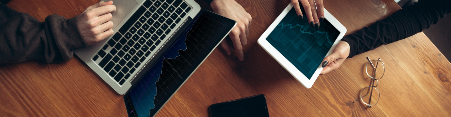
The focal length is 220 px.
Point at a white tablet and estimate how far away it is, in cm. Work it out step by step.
Position in the image: (301, 43)
Opposite edges: (258, 42), (336, 43)
Span in the image = √((336 - 258)² + (43 - 42)²) = 78 px
Physical span ≈ 20.3 cm
Distance = focal length · physical span / span in the image = 220 · 20.3 / 78 = 57.3 cm
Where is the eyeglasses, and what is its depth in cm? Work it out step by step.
Position in the image: (371, 85)
Opposite edges: (367, 107), (379, 58)
Span in the image = √((379 - 367)² + (107 - 58)²) = 50 px
Physical span ≈ 14.4 cm
Distance = focal length · physical span / span in the image = 220 · 14.4 / 50 = 63.4 cm
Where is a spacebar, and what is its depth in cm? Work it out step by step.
Position in the image: (132, 20)
Opposite edges: (120, 33), (144, 7)
Span in the image = √((144 - 120)² + (33 - 7)²) = 35 px
Physical span ≈ 8.9 cm
Distance = focal length · physical span / span in the image = 220 · 8.9 / 35 = 55.9 cm
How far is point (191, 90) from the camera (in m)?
0.621
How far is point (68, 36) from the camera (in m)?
0.546
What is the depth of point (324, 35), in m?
0.593
